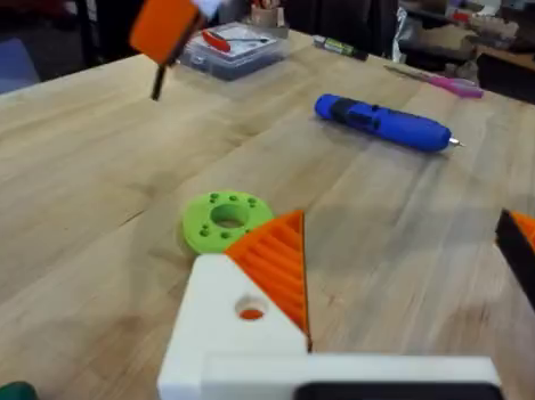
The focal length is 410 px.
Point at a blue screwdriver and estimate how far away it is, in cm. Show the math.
Location: (411, 130)
Endpoints: (316, 101), (461, 145)
Apparent size = √((461 − 316)² + (145 − 101)²) = 152 px
Physical size ≈ 23.4 cm
Distance from the camera = focal length × physical size ÷ apparent size = 410 × 23.4 ÷ 152 = 63.1 cm
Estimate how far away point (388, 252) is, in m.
0.429
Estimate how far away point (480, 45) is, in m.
1.652
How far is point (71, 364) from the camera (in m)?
0.286
